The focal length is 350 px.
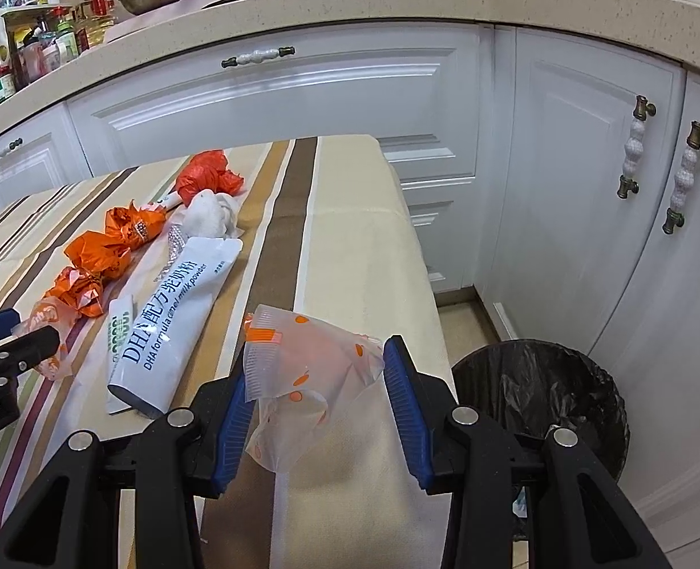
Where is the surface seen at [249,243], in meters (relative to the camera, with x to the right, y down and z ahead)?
(-0.075, -0.030, 0.254)

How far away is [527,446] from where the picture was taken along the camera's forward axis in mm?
73

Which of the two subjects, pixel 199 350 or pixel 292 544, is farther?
pixel 199 350

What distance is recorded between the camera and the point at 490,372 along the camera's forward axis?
1.416 feet

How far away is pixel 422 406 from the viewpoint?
85 millimetres

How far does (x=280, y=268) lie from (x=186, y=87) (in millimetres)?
456

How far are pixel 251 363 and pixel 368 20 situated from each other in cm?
55.9

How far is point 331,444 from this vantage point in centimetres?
13.7

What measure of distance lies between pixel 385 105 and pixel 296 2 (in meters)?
0.235

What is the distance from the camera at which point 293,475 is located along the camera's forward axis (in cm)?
12.7

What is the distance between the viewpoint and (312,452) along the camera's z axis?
13.4 centimetres

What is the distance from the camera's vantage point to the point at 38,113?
1.342 feet

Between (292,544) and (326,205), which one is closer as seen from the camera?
(292,544)

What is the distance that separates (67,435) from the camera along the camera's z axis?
133 mm

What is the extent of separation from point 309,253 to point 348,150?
20.1 centimetres

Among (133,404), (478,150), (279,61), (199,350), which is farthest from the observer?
(478,150)

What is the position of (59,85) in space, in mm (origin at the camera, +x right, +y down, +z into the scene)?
(-514, -350, 384)

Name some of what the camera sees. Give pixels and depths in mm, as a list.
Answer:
- stone counter [373,12]: 421 mm
- black-lined bin [538,394]: 418 mm
